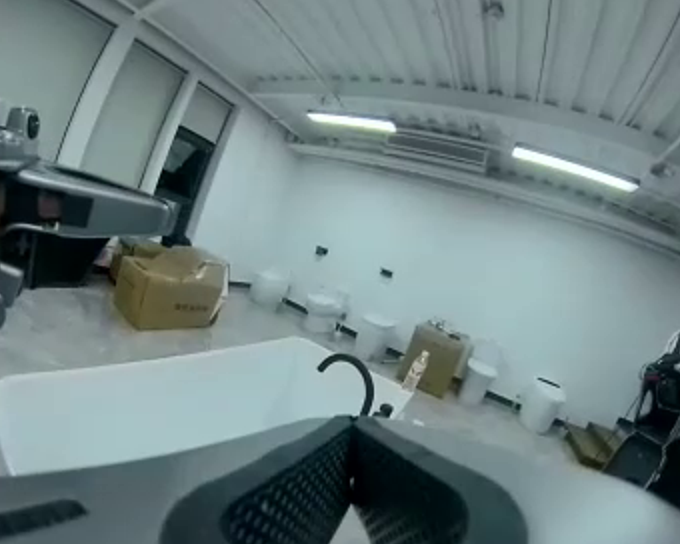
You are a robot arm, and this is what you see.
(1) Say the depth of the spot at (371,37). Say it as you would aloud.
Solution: two hundred eleven centimetres
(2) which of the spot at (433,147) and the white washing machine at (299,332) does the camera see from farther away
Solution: not visible
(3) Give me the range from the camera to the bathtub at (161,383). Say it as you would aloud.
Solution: ninety-five centimetres
